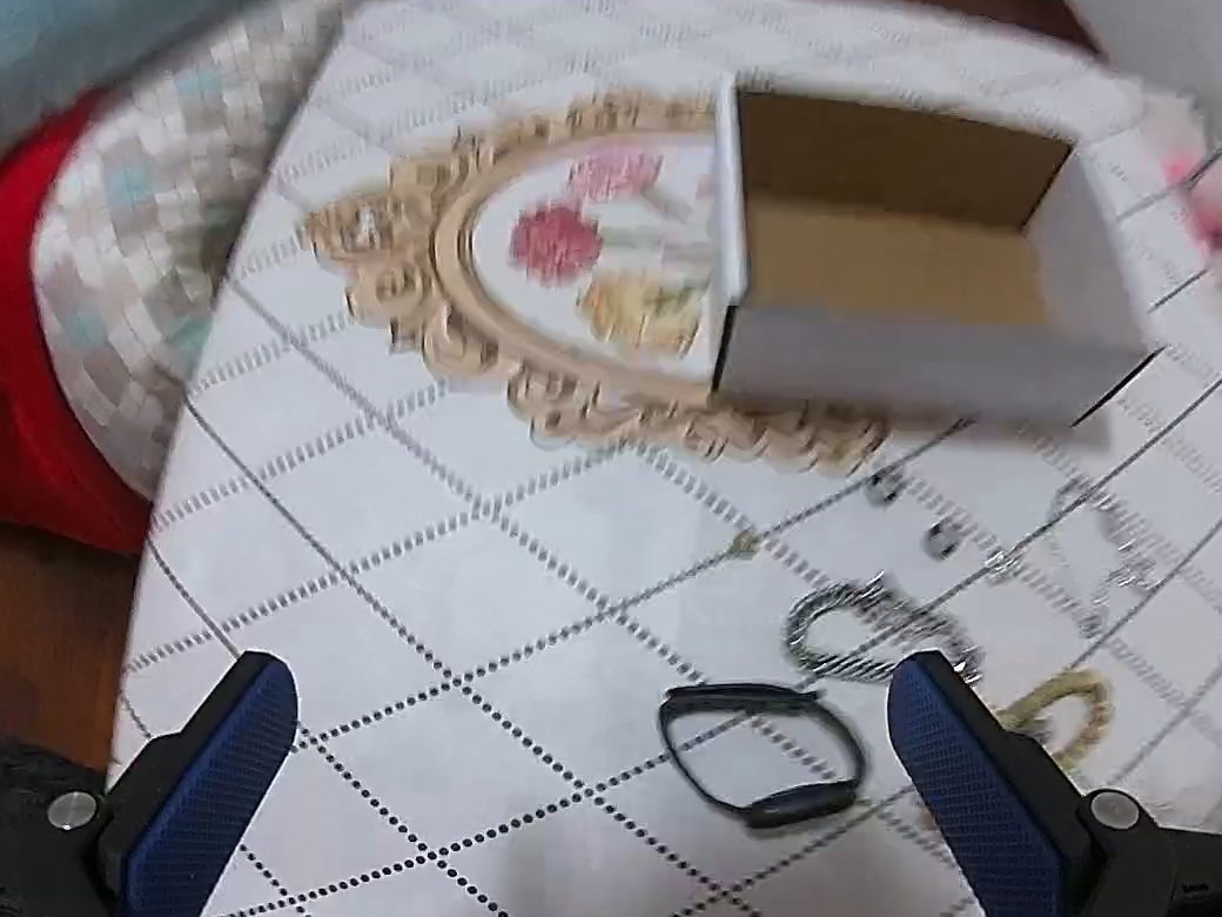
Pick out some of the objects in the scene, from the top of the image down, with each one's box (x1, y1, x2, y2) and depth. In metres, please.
1. open cardboard box: [713, 83, 1154, 424], 0.311 m
2. silver chain necklace: [1043, 477, 1155, 638], 0.248 m
3. silver chain bracelet: [784, 576, 982, 684], 0.249 m
4. black wristband: [658, 683, 867, 831], 0.208 m

